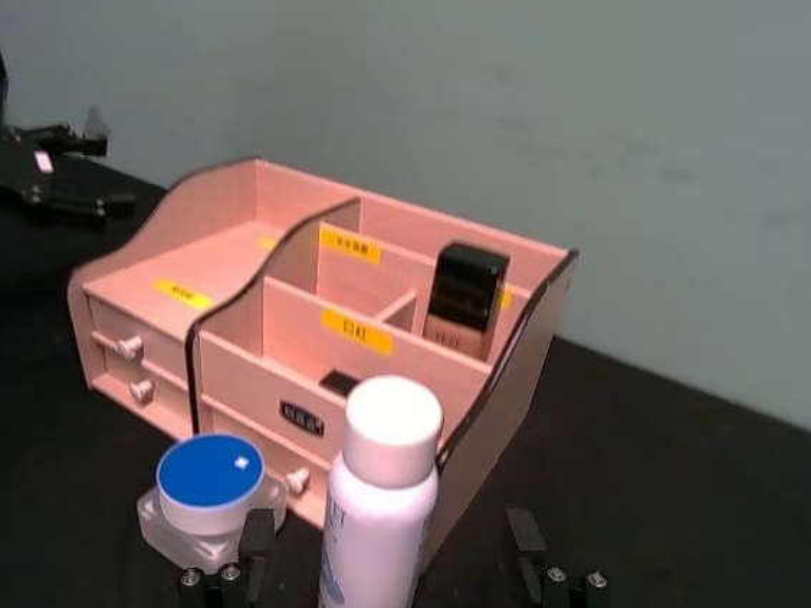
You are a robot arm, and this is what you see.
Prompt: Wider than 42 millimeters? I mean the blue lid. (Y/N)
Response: Y.

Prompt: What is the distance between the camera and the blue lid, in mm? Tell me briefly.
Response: Roughly 288 millimeters.

